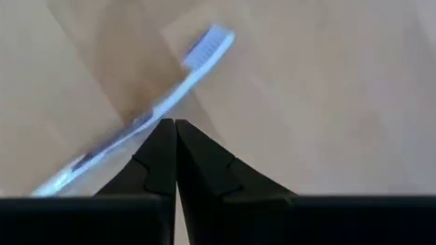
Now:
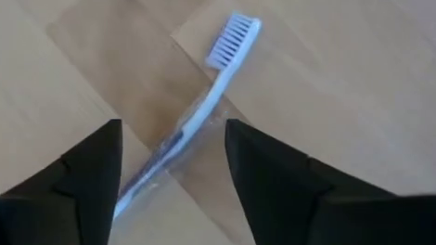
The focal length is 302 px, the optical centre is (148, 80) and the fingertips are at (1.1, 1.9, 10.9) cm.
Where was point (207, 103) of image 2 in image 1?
[177, 93]
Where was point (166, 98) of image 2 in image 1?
[144, 83]
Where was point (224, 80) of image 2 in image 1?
[194, 78]
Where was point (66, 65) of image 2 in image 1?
[64, 41]
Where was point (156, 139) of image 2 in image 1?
[130, 114]
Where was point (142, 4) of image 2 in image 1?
out of view
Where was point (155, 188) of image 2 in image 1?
[122, 153]
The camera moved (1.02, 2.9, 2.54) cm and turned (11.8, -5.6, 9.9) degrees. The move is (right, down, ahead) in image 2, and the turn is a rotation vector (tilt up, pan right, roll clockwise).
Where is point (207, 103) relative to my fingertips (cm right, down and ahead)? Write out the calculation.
Match in image 1: (177, 93)
Lens distortion: small
Without the rotation = (177, 93) rotated by (-11.8, 5.6, -9.9) degrees = (216, 149)
Parallax in y = 149 - 103 = 46 px
Pixels from centre = 149 - 80 = 69 px
Depth = (focal length * move down - pixels from centre * move ahead) / parallax = (302 * 2.9 - 69 * 2.54) / 46 = (875.8 - 175.26) / 46 = 700.54 / 46 = 15.2 cm
Right of the camera = (x - centre x) * depth / focal length = (207 - 148) * 15.2 / 302 = 3.0 cm
Down from the camera = (y - centre y) * depth / focal length = (103 - 80) * 15.2 / 302 = 1.2 cm
From the fingertips = (right, down, depth) - fingertips = (3.0, 1.2, 15.2) - (1.1, 1.9, 10.9) = (1.9, -0.7, 4.3) cm
Between the fingers? no
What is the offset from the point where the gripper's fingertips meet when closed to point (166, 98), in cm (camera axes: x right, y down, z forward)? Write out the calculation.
Match in image 1: (144, 83)
Lens distortion: small
Without the rotation = (144, 83) rotated by (-11.8, 5.6, -9.9) degrees = (180, 144)
Parallax in y = 144 - 98 = 46 px
Pixels from centre = 144 - 80 = 64 px
Depth = (focal length * move down - pixels from centre * move ahead) / parallax = (302 * 2.9 - 64 * 2.54) / 46 = (875.8 - 162.56) / 46 = 713.24 / 46 = 15.5 cm
Right of the camera = (x - centre x) * depth / focal length = (166 - 148) * 15.5 / 302 = 0.9 cm
Down from the camera = (y - centre y) * depth / focal length = (98 - 80) * 15.5 / 302 = 0.9 cm
From the fingertips = (right, down, depth) - fingertips = (0.9, 0.9, 15.5) - (1.1, 1.9, 10.9) = (-0.2, -1.0, 4.6) cm
Between the fingers? no
